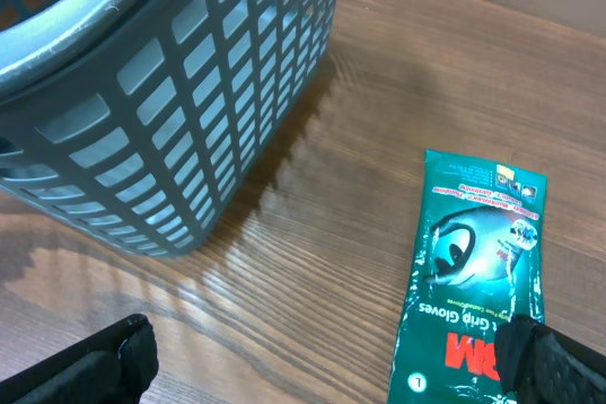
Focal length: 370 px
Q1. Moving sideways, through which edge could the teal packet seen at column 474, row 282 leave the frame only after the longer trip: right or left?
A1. Left

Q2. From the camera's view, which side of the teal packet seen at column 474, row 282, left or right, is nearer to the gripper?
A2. Left

